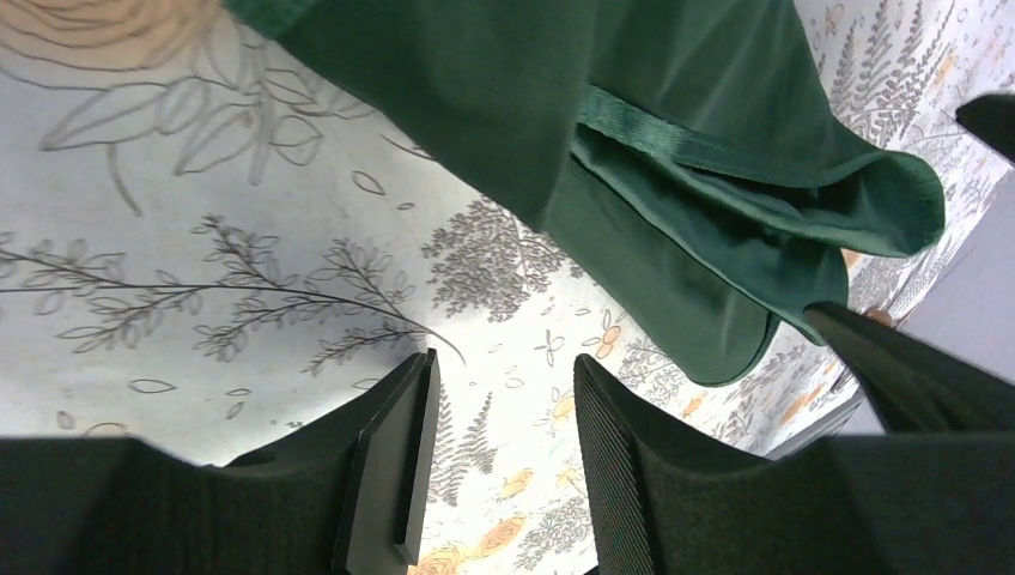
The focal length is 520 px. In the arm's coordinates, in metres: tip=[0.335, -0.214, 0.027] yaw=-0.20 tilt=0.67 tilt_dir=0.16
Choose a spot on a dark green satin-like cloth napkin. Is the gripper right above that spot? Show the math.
Dark green satin-like cloth napkin: pixel (628, 114)
Where the gripper would land: (474, 330)
Gap right in the image: about 0.033 m
Gap up in the image: about 0.066 m
Image right, in the arm's axes = (cos(yaw), sin(yaw)) = (cos(-0.20), sin(-0.20)) = (0.980, -0.199)
Image up, in the arm's axes = (-sin(yaw), cos(yaw)) = (0.199, 0.980)
Move = gap right * image right + gap up * image up = 0.033 * (0.980, -0.199) + 0.066 * (0.199, 0.980) = (0.045, 0.058) m
New position = tip + move = (0.335, -0.214) + (0.045, 0.058) = (0.380, -0.156) m
Length of the move = sqrt(0.045^2 + 0.058^2) = 0.073 m
Lined up (within 0.02 m)? 0.073 >= 0.02, so no
